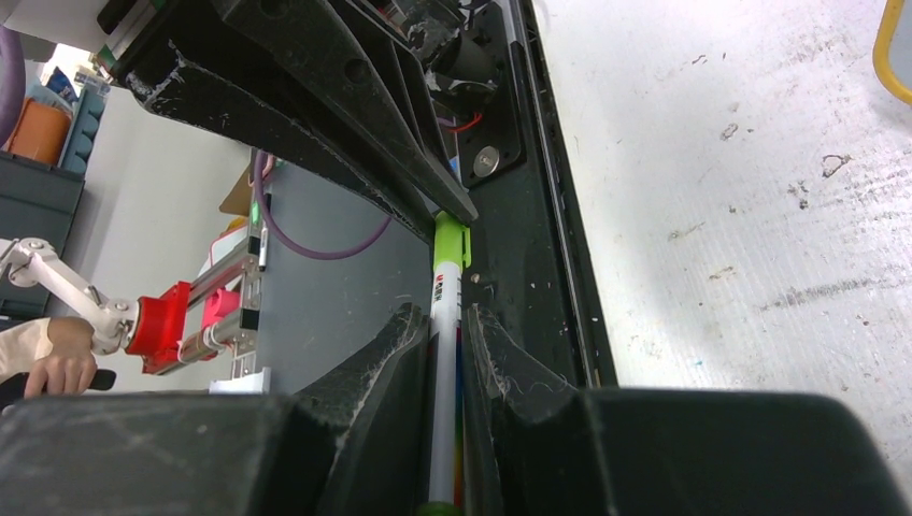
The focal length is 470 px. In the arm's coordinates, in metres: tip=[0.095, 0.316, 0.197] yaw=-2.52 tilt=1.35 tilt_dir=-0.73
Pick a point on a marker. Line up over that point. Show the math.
Marker: at (451, 235)
Where the gripper would land: (443, 314)
Error right in the image ≈ -0.017 m
Error up in the image ≈ 0.039 m
Image right, in the arm's axes = (cos(yaw), sin(yaw)) = (cos(-2.52), sin(-2.52)) = (-0.813, -0.582)
Image up, in the arm's axes = (-sin(yaw), cos(yaw)) = (0.582, -0.813)
Move = error right · image right + error up · image up = -0.017 · (-0.813, -0.582) + 0.039 · (0.582, -0.813) = (0.037, -0.022) m
Goal = tip + move = (0.095, 0.316) + (0.037, -0.022) = (0.132, 0.294) m
Distance to move = √(0.037² + (-0.022)²) = 0.043 m
Lined up to begin with (within 0.02 m)? 0.043 ≥ 0.02, so no
